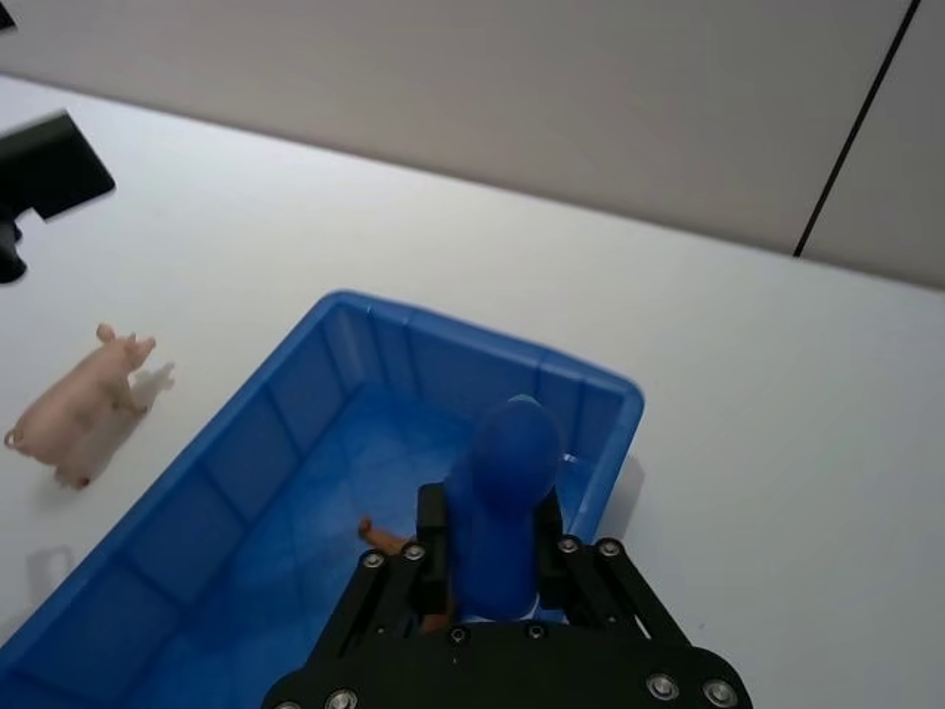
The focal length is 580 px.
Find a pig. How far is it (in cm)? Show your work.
Location: (93, 390)
Opposite edges: (43, 463), (142, 339)
Size in the image = sqrt((142 - 43)**2 + (463 - 339)**2) = 159 px
Physical size ~ 8.6 cm
Depth = focal length * physical size / size in the image = 580 * 8.6 / 159 = 31.4 cm
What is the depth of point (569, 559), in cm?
14.4
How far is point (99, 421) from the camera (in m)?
0.344
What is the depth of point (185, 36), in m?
0.565
